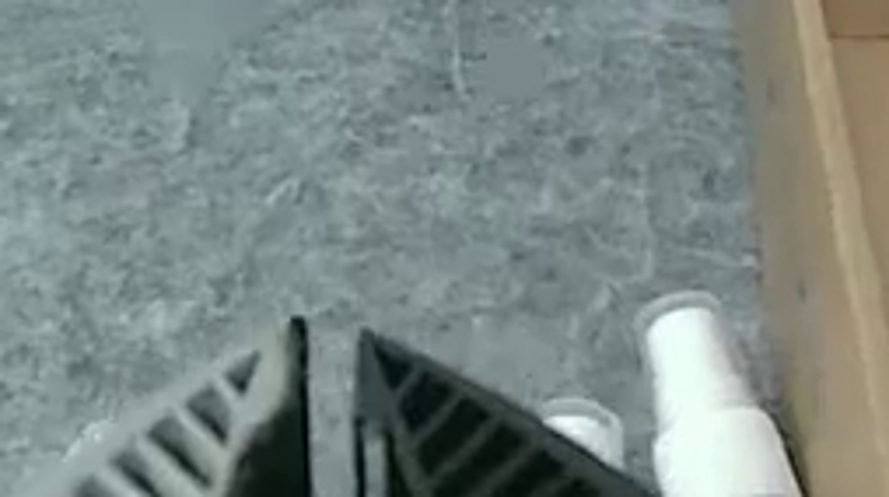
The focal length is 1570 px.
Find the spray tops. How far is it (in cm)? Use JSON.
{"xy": [715, 432], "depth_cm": 26.3}
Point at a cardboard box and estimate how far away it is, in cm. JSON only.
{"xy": [831, 309], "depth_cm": 25.5}
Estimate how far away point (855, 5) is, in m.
0.355
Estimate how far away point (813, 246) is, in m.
0.267
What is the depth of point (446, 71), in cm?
35.3
